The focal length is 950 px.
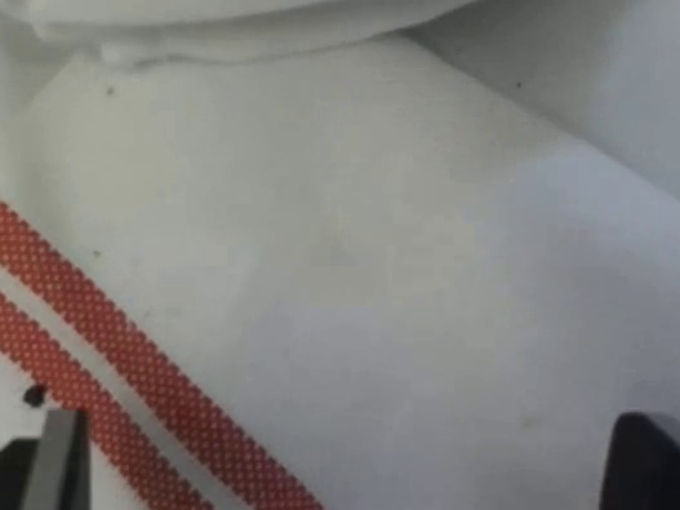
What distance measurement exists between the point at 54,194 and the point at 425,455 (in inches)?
3.60

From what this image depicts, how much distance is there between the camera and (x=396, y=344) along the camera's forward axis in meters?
0.19

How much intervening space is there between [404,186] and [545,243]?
3.0 centimetres

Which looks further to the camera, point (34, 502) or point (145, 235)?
point (145, 235)

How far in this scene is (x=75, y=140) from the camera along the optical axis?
185mm

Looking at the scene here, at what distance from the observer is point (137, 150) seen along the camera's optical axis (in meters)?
0.19

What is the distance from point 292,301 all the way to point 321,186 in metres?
0.02

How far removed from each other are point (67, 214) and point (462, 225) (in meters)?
0.08

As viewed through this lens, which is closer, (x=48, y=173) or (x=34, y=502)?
(x=34, y=502)

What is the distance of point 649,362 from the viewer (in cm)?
20.0

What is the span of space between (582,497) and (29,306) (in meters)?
0.12

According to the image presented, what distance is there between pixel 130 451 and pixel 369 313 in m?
0.06

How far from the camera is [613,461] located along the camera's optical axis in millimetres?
166

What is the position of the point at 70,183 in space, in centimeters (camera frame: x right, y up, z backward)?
(-5.4, 1.5, -18.5)

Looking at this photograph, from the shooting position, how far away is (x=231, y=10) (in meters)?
0.16

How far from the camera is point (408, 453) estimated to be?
0.19 m

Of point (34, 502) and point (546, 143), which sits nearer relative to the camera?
point (34, 502)

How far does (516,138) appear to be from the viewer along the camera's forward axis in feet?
0.65

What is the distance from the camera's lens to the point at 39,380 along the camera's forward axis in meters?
0.19

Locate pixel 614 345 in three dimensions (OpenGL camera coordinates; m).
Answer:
(0.053, -0.018, -0.199)

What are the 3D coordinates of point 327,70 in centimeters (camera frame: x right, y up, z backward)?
(-0.3, 3.5, -18.9)
